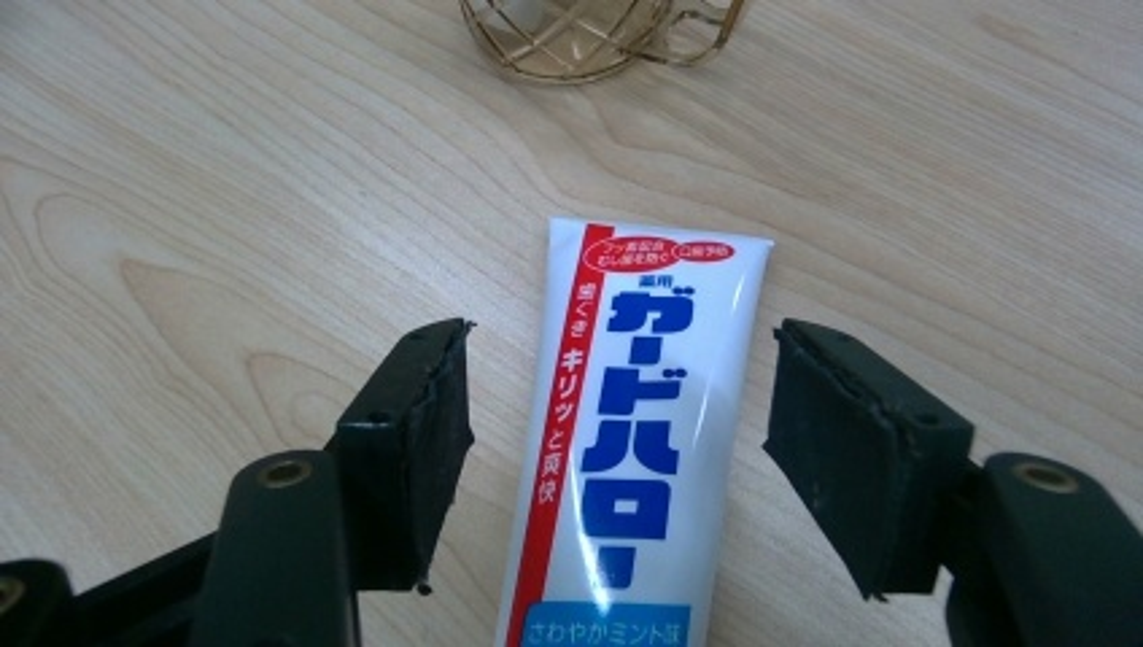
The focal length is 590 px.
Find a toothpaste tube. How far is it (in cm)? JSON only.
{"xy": [653, 289], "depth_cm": 14.5}
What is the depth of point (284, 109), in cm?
19.7
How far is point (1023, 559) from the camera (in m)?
0.06
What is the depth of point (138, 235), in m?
0.18
